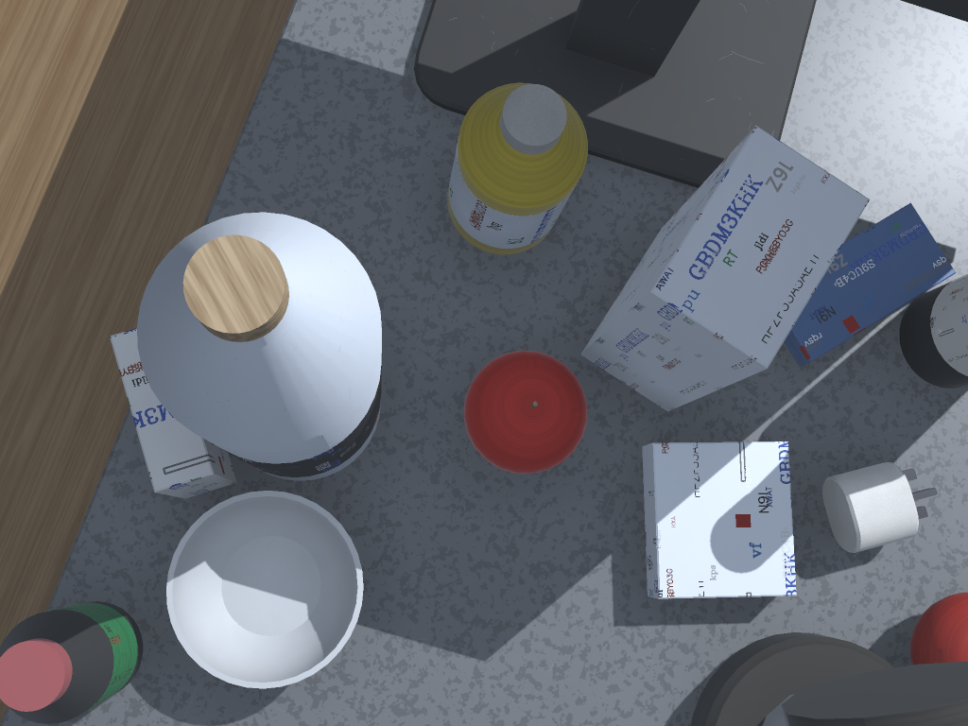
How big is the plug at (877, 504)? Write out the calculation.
Actual span ≈ 6.0 cm
Edges: (828, 518), (935, 489)
Apparent span = √((935 - 828)² + (518 - 489)²) = 111 px
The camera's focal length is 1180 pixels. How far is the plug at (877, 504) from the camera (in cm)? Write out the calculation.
Distance = focal length × actual span / apparent span = 1180 × 6.0 / 111 = 63.8 cm
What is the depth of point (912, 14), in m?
0.724
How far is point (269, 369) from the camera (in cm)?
38.4
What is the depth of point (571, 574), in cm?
65.6
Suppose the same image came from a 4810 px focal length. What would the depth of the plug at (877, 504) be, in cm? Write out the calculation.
Distance = focal length × actual span / apparent span = 4810 × 6.0 / 111 = 260.0 cm
